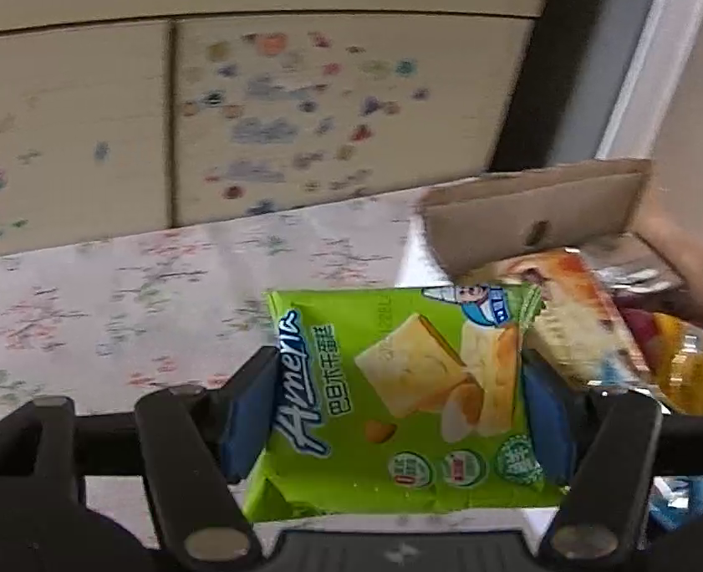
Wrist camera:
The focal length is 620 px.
### How far away does the surface at x=224, y=103 sit from the point where this was shot? Don't use digits.
Thirty-seven centimetres.

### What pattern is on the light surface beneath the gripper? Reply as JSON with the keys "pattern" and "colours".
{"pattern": "floral sprigs", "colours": ["red", "green"]}

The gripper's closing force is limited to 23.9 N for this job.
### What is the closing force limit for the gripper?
The closing force limit is 23.9 N.

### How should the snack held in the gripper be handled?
Grip gently to avoid crushing it.

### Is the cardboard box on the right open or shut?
The cardboard box is open, with things visible inside it.

### How far from the camera would you say the surface at x=551, y=284 is? Don't use digits.
Thirty-one centimetres.

### What's the camera's distance to the green packet at x=400, y=397? Don't use digits.
Fourteen centimetres.

### Is the spot at x=542, y=205 more distant from the camera than 80 centimetres? (Y/N)
N.

